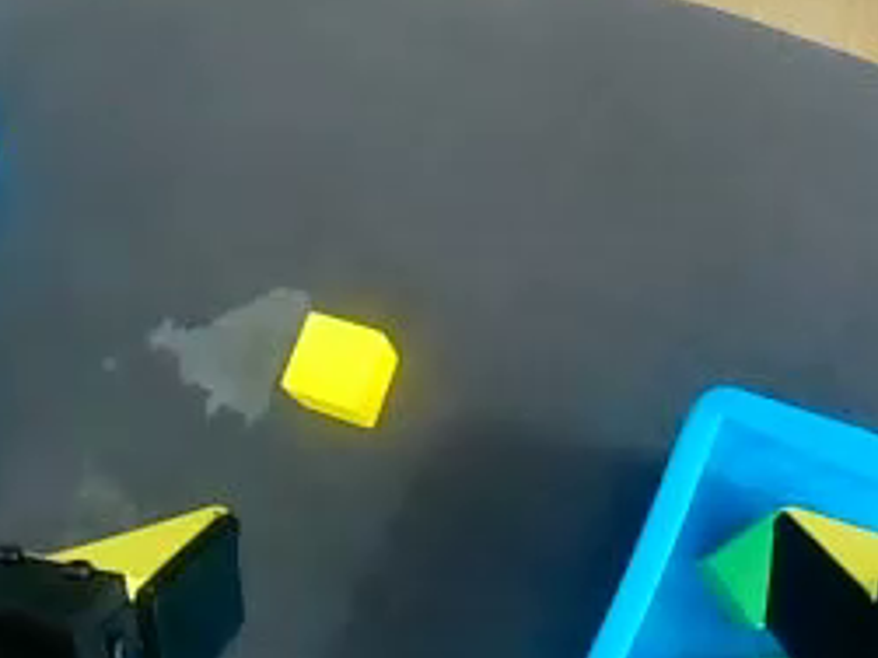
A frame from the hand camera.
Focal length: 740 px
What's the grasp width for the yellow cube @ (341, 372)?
3.7 centimetres
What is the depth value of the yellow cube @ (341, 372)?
25.2 centimetres
